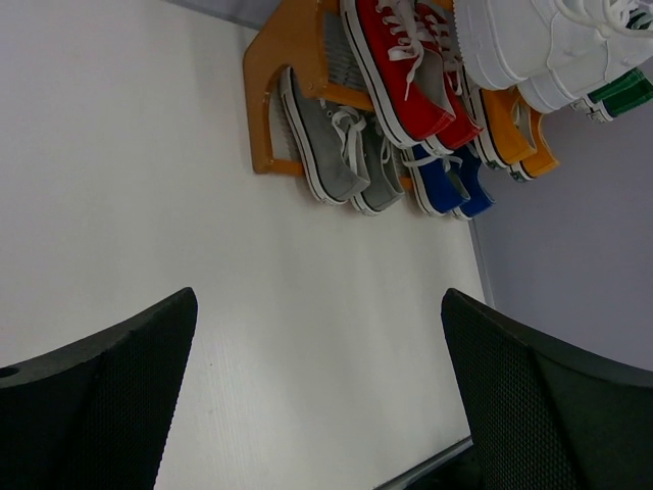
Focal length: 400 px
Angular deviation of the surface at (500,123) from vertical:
28 degrees
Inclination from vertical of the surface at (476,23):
4 degrees
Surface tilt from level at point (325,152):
46 degrees
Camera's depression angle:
51 degrees
